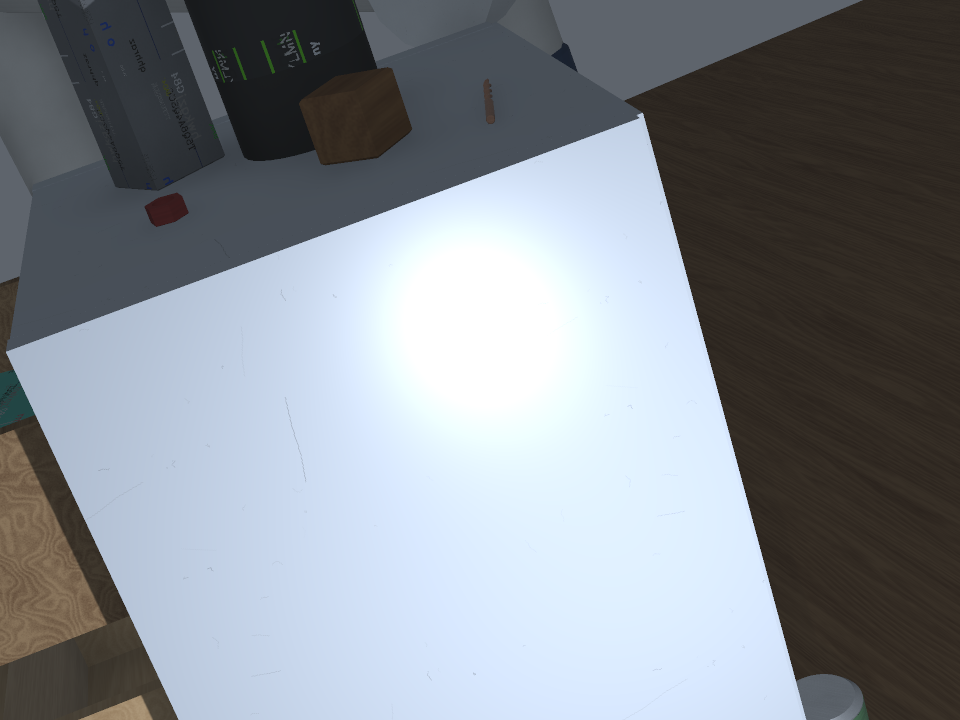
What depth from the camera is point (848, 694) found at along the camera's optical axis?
0.940 meters

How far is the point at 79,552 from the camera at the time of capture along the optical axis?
66.3 cm

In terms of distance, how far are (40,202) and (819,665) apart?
6.590 feet

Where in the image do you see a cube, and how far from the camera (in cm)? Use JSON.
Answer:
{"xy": [356, 116], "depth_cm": 68.5}

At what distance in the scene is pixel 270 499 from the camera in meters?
0.649

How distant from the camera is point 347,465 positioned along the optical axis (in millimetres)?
651

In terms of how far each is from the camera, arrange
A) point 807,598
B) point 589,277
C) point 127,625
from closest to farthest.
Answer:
point 589,277 → point 127,625 → point 807,598

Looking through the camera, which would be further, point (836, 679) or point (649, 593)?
point (836, 679)

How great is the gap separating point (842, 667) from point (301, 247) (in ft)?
6.923

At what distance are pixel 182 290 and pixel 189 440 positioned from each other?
0.207ft

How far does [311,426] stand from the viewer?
64.2 centimetres

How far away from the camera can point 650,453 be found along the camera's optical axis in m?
0.681

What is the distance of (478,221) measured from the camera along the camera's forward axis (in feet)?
2.059

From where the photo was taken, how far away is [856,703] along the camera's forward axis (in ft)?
3.062

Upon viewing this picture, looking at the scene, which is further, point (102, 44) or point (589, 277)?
point (102, 44)

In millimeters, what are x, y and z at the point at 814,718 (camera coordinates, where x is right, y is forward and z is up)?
(197, 930, -212)

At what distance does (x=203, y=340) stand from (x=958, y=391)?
9.232 ft

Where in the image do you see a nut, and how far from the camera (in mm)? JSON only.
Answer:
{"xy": [166, 209], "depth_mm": 696}

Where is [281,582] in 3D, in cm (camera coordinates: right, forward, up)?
(-8.3, 66.3, -9.4)
